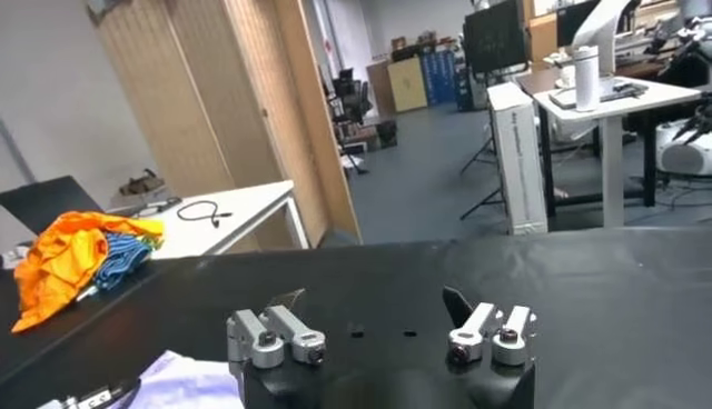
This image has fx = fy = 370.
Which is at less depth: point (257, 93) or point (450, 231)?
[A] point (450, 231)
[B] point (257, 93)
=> [B] point (257, 93)
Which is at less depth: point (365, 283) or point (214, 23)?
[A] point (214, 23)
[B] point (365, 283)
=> [B] point (365, 283)
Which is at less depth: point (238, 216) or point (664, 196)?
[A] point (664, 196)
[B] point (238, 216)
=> [B] point (238, 216)
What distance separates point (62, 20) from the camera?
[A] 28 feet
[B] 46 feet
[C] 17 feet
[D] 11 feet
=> [D] 11 feet
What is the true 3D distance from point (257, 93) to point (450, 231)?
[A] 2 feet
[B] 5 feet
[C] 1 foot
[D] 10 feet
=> [B] 5 feet
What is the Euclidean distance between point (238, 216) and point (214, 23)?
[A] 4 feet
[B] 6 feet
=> [A] 4 feet
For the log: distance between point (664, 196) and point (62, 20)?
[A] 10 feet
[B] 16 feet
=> [B] 16 feet
